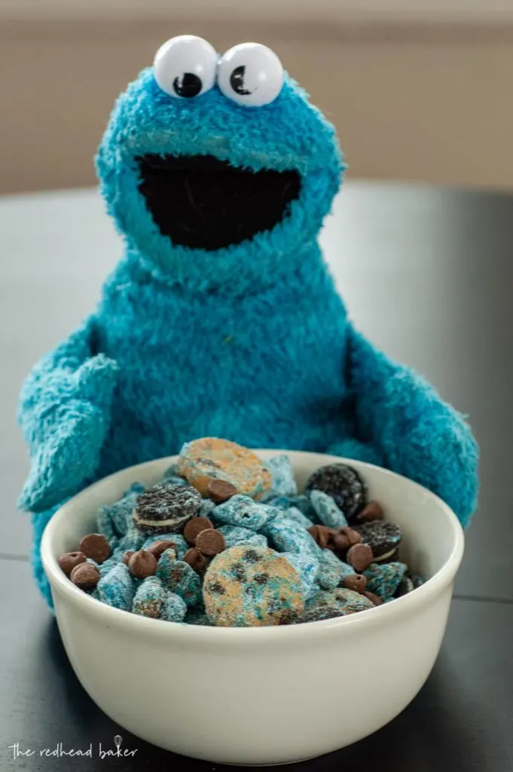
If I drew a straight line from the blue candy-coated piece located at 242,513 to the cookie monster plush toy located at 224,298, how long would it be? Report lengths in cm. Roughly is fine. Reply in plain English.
The actual distance between the blue candy-coated piece located at 242,513 and the cookie monster plush toy located at 224,298 is close to 12 cm.
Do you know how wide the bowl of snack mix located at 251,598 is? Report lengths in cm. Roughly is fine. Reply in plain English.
The breadth of the bowl of snack mix located at 251,598 is about 14 cm.
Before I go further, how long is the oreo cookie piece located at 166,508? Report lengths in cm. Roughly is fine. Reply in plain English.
Tip to tip, the oreo cookie piece located at 166,508 measures about 3 cm.
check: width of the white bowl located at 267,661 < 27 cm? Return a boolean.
True
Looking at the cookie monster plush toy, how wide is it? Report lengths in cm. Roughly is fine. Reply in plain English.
The real width of the cookie monster plush toy is roughly 18 cm.
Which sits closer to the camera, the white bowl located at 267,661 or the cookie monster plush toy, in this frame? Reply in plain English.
Of the white bowl located at 267,661 and the cookie monster plush toy, the camera is closer to the white bowl.
